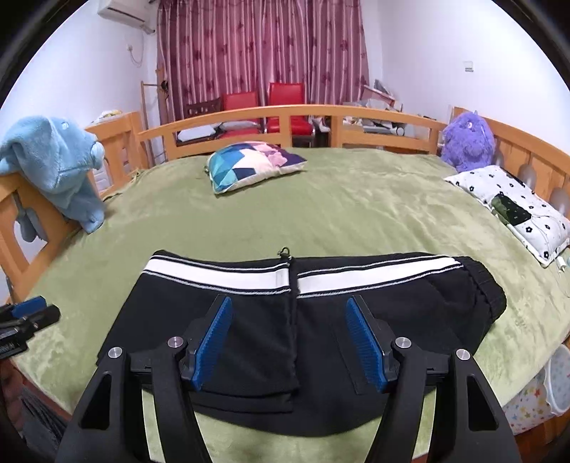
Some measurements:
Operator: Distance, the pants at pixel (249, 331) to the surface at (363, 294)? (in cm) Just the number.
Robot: 17.3
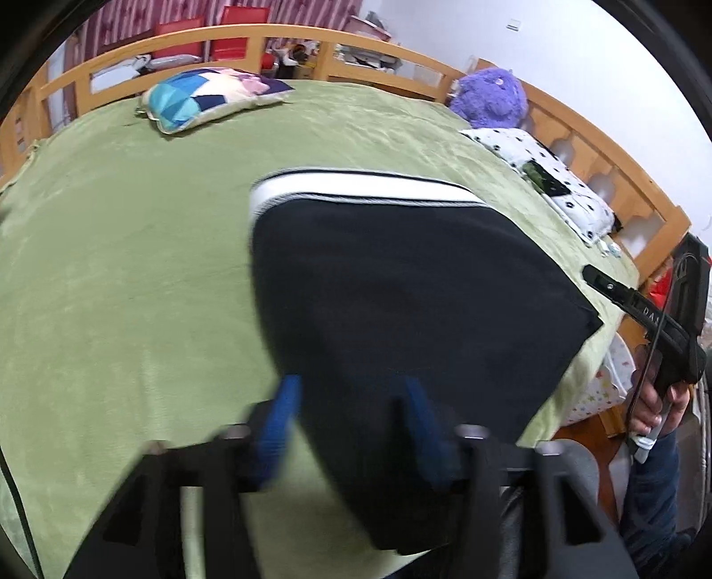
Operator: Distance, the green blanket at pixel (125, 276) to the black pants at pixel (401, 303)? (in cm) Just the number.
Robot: 26.3
